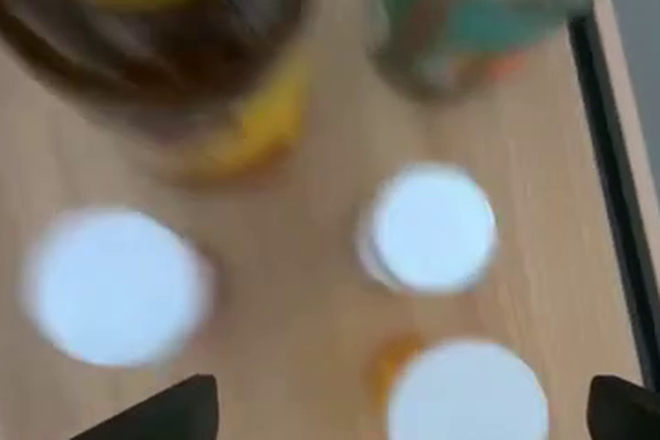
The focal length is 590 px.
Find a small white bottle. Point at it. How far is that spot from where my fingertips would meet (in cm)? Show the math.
Where the fingertips would meet: pixel (413, 397), depth ≈ 10.9 cm
Small white bottle: pixel (425, 240), depth ≈ 15.9 cm
Forward = object depth - fingertip depth = 15.9 - 10.9 = 5.0 cm
Right of the fingertips ≈ 0.8 cm
Down from the fingertips ≈ -3.4 cm
Distance = sqrt(forward^2 + right^2 + down^2) = sqrt(5.0^2 + 0.8^2 + (-3.4)^2) = 6.1 cm
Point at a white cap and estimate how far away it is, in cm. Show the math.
Location: (465, 400)
Opposite edges: (389, 421), (547, 421)
Apparent size = 547 - 389 = 158 px
True size ≈ 4.3 cm
Distance = focal length * true size / apparent size = 590 * 4.3 / 158 = 16.1 cm
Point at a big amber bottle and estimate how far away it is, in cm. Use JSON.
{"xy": [159, 39], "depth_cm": 11.3}
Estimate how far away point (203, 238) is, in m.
0.218
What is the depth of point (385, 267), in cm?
16.5
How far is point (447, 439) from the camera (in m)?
0.157
